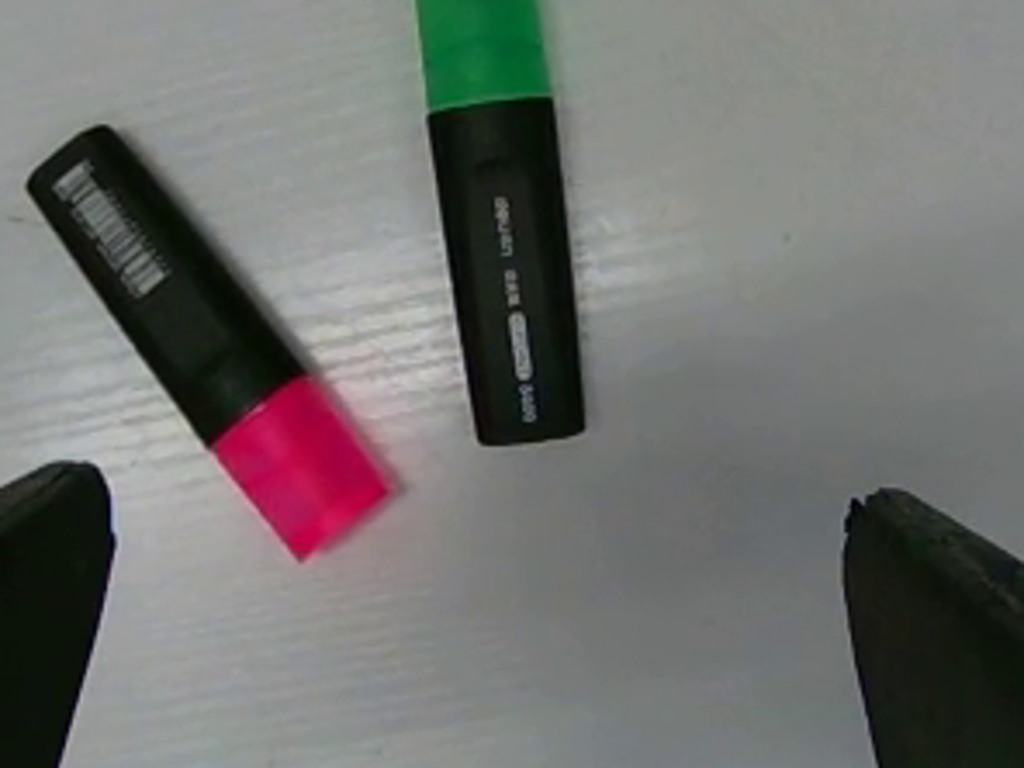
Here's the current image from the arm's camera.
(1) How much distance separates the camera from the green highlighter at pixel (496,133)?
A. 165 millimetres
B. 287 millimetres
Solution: B. 287 millimetres
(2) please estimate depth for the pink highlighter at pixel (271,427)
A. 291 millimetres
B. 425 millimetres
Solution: A. 291 millimetres
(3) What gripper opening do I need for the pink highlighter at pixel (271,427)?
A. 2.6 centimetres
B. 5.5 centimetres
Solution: A. 2.6 centimetres
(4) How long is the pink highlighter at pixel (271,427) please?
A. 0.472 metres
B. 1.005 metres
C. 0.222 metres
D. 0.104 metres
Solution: D. 0.104 metres
